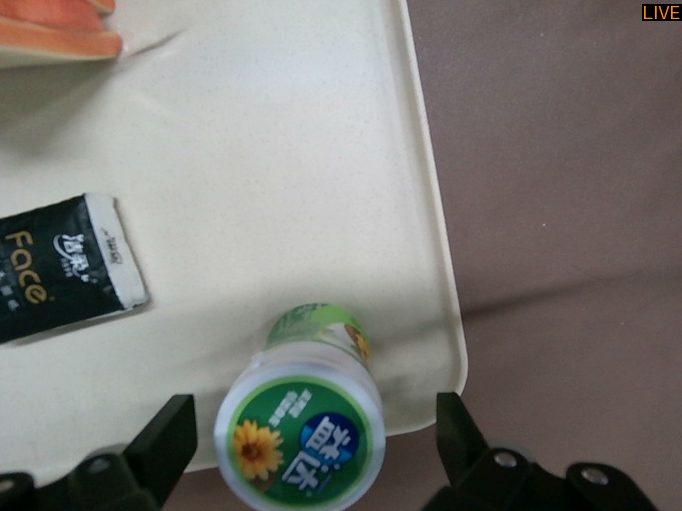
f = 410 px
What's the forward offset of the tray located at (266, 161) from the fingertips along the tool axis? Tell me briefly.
About 5.6 cm.

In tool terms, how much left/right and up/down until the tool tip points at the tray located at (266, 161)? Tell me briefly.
2.9 cm left and 9.3 cm up.

